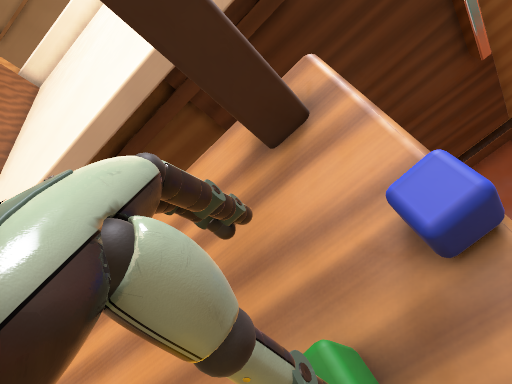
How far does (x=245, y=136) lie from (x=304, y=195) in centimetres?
10.8

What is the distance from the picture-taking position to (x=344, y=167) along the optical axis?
0.221 metres

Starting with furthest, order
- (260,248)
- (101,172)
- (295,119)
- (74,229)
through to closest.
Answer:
(295,119)
(260,248)
(101,172)
(74,229)

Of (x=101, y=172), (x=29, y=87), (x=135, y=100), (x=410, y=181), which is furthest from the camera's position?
(x=29, y=87)

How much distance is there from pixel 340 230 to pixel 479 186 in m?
0.084

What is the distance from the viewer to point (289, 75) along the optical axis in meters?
0.314

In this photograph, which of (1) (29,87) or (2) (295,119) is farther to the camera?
(1) (29,87)

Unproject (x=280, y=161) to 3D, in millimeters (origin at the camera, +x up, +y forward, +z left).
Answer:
(24, 266, -19)

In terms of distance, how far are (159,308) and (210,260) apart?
0.058 ft

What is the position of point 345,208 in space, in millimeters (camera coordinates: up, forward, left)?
(-10, 206, -55)

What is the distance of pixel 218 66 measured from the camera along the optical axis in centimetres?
22.1

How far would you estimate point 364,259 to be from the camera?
0.183 meters

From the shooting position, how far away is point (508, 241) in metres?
0.145

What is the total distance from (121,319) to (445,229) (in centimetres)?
12.2

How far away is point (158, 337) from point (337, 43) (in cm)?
64.8

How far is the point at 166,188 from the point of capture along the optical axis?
0.124 m

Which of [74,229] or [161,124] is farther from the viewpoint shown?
[161,124]

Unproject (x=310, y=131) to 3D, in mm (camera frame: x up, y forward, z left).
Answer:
(47, 259, -42)

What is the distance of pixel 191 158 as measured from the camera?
718 millimetres

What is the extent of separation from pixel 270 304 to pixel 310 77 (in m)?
0.192

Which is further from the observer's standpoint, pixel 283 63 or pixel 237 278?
pixel 283 63

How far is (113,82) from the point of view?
0.524 m

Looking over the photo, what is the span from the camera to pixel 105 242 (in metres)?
0.072
